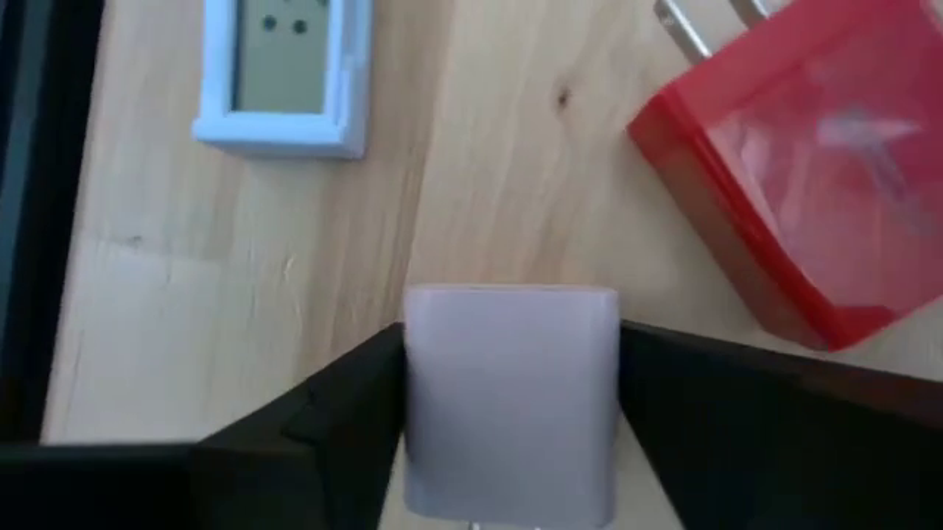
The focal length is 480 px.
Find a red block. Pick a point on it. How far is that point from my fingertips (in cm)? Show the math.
Where the fingertips would meet: at (515, 343), depth ≈ 10.9 cm
Red block: at (803, 164), depth ≈ 7.8 cm
Forward = object depth - fingertip depth = 7.8 - 10.9 = -3.1 cm
Right of the fingertips ≈ 4.5 cm
Down from the fingertips ≈ -3.5 cm
Distance = √(forward² + right² + down²) = √((-3.1)² + 4.5² + (-3.5)²) = 6.5 cm
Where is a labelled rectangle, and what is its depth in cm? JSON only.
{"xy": [282, 66], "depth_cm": 10.5}
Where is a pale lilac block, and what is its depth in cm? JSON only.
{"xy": [509, 398], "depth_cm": 8.8}
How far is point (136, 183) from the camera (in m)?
0.125
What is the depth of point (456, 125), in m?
0.113
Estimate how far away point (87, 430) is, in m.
0.129
